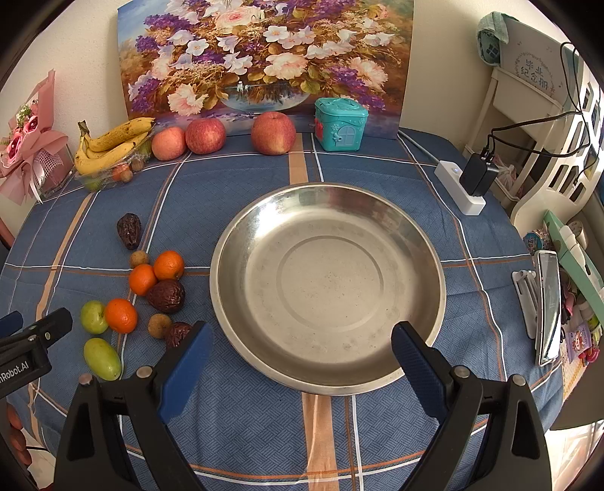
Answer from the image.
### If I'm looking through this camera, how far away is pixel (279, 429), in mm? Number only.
158

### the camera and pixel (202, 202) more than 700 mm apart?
No.

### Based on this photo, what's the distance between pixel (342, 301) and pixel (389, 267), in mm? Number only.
69

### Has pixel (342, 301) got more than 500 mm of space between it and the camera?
No.

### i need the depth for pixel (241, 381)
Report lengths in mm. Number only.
180

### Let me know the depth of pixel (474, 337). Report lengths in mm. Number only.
199

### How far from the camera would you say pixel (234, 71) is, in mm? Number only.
308

